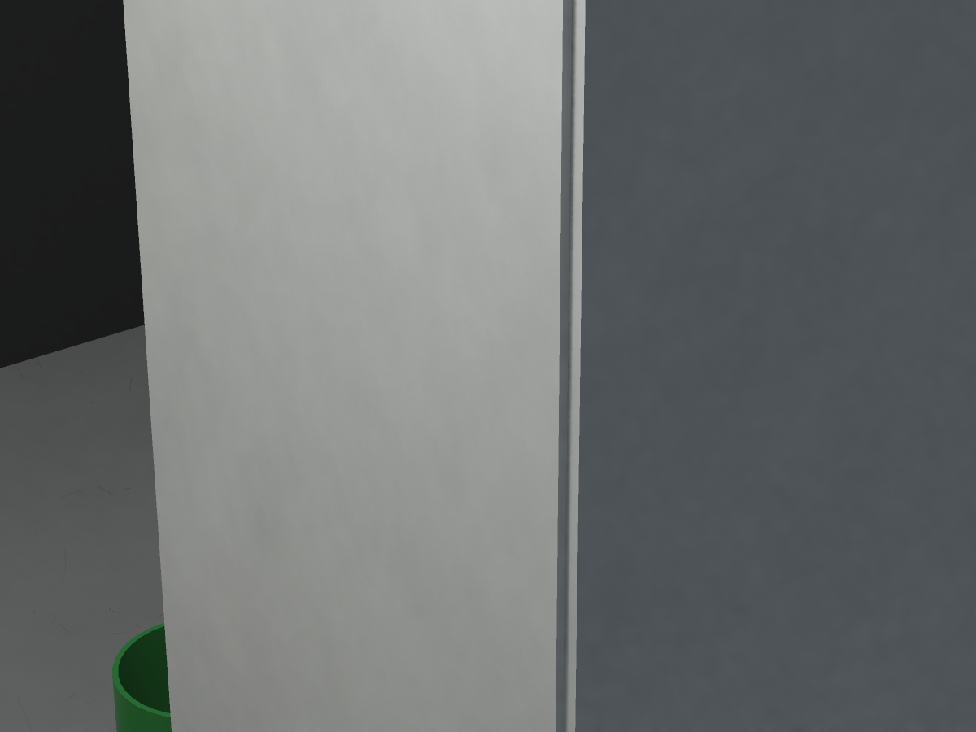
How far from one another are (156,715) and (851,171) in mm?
621

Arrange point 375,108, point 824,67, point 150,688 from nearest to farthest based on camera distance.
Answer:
point 824,67
point 375,108
point 150,688

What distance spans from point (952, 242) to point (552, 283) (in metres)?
0.167

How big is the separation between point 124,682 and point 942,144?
2.214 feet

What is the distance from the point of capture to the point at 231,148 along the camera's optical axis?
4.149ft

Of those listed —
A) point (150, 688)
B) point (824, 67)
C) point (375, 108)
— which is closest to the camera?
point (824, 67)

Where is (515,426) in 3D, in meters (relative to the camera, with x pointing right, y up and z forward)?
(0.010, -0.022, 1.113)

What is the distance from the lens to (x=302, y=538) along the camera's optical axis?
1308 mm

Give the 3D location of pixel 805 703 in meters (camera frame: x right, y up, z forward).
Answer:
(0.122, -0.130, 1.206)

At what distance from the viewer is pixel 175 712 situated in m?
1.502

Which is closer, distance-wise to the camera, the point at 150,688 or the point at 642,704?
the point at 642,704

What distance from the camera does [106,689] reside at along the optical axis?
175.8cm

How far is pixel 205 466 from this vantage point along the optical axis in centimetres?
138.2

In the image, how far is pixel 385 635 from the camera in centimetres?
126.1

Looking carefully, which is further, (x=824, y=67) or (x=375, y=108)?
(x=375, y=108)

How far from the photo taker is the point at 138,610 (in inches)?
71.87

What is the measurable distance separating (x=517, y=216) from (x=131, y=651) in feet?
2.076

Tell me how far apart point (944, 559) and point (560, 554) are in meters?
0.182

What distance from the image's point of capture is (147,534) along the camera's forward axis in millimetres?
1895

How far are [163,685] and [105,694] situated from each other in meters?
0.097

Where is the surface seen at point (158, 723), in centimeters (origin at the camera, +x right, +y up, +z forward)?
(-16.7, -18.1, 158.6)

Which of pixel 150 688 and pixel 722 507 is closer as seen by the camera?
pixel 722 507

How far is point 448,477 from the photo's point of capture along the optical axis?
1172 millimetres
